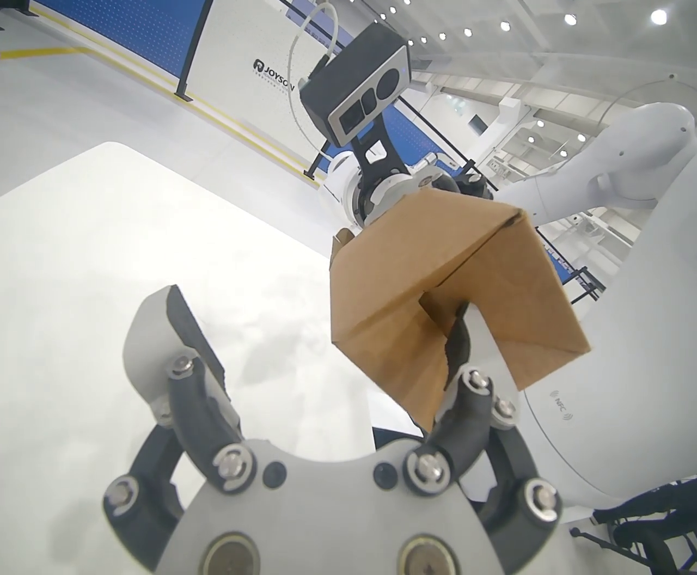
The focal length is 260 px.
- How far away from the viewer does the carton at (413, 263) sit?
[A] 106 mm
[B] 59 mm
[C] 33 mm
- [A]
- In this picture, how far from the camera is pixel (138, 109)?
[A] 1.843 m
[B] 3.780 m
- [A]
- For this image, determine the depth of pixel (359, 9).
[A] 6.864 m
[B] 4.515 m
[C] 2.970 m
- [B]
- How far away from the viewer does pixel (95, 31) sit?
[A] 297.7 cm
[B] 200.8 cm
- [B]
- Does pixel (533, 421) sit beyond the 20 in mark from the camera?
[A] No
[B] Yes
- [A]
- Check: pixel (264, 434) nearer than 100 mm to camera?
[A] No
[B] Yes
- [A]
